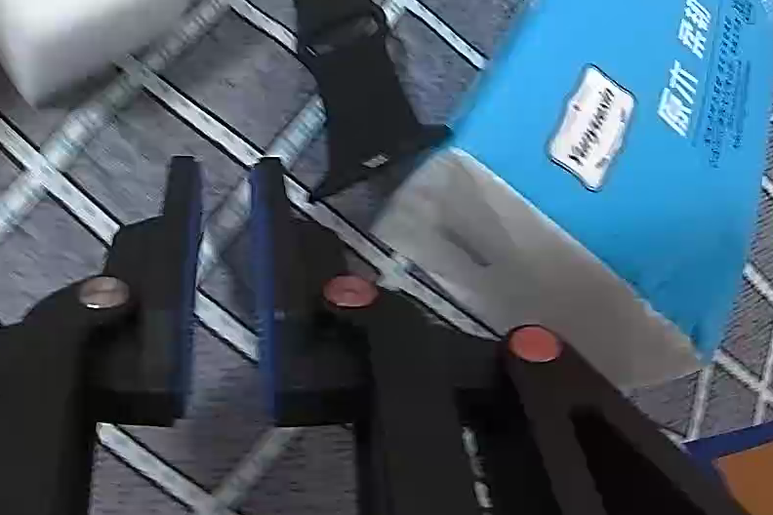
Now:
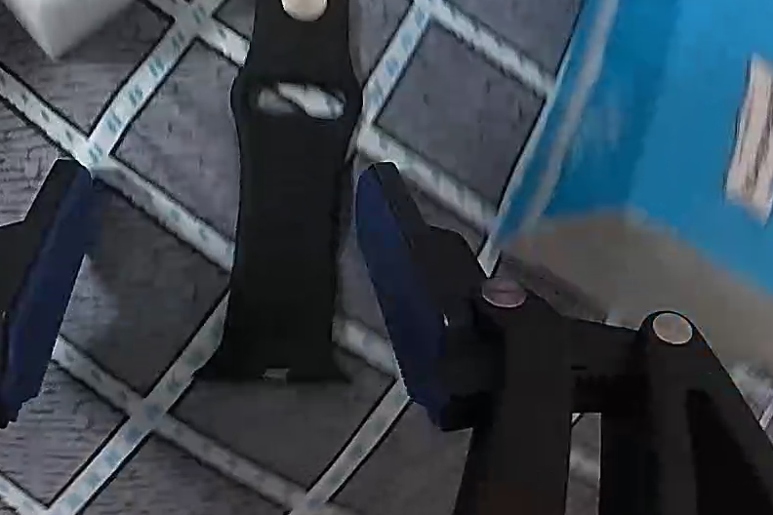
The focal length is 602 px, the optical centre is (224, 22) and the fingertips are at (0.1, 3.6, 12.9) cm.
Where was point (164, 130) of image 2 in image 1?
[110, 155]
